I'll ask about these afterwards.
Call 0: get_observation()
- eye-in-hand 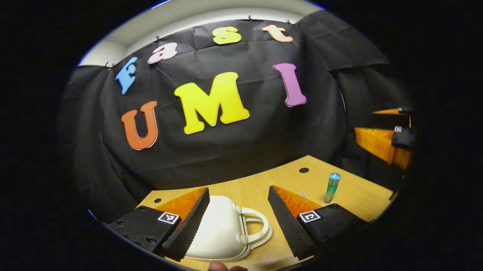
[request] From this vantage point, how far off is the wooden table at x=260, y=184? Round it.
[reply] 51cm
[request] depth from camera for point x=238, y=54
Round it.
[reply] 48cm
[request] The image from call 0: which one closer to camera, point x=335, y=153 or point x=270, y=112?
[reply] point x=270, y=112
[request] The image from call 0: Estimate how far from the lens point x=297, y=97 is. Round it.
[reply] 56cm
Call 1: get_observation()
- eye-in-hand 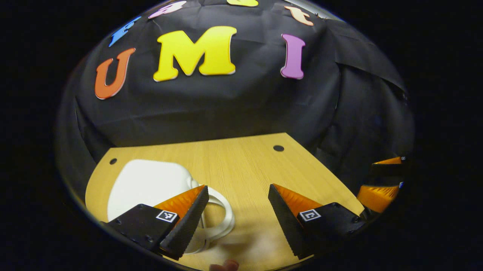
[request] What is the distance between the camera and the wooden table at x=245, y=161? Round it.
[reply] 44cm
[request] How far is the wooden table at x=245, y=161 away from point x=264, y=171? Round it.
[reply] 8cm
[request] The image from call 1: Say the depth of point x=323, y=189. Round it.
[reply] 30cm
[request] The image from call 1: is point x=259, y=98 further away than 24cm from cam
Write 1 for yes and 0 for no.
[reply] 1
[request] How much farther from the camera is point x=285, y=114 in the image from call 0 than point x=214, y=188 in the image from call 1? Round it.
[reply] 25cm
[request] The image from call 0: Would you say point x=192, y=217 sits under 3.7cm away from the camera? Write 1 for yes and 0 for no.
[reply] 0
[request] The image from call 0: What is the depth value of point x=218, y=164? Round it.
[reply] 57cm
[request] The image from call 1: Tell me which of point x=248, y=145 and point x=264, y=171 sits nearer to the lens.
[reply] point x=264, y=171
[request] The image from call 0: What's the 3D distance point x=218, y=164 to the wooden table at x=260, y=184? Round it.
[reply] 23cm
